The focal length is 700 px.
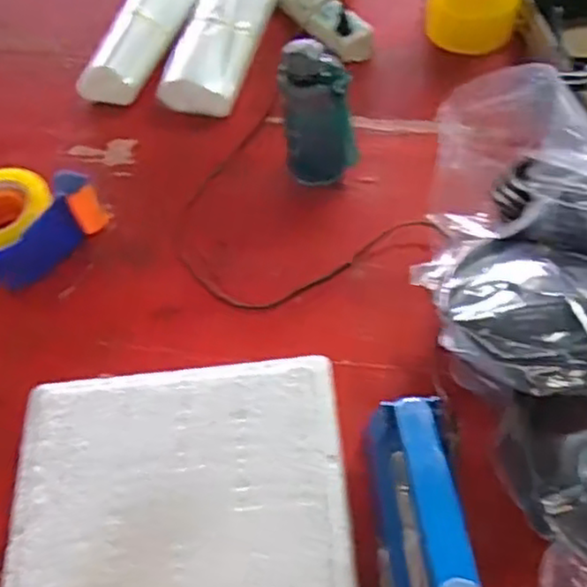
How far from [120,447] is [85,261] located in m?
0.279

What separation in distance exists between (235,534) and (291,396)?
0.130m

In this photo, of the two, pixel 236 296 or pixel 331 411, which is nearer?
pixel 331 411

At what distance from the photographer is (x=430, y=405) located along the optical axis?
565 millimetres

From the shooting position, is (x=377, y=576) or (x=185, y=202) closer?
(x=377, y=576)

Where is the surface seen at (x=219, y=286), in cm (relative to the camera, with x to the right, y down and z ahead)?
(-8.3, -0.8, 78.7)

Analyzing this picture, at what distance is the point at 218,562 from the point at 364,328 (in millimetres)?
289

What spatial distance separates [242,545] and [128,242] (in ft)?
1.274

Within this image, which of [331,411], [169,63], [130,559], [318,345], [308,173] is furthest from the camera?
[169,63]

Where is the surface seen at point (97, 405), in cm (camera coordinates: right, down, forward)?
(-17.5, 10.0, 62.2)

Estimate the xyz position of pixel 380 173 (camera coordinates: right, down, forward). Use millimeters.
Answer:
(102, -142, 827)

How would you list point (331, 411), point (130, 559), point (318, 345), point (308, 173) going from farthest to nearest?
point (308, 173) > point (318, 345) > point (331, 411) > point (130, 559)

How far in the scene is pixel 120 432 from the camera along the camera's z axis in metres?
0.604

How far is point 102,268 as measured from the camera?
80.2 centimetres

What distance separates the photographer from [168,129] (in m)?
0.888

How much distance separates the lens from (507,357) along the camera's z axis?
537mm

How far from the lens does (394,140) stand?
835mm

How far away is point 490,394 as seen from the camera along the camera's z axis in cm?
64.0

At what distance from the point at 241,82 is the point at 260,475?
53.4 centimetres

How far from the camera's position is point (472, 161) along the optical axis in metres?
0.722

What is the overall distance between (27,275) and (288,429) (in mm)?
360

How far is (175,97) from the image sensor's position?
888 millimetres
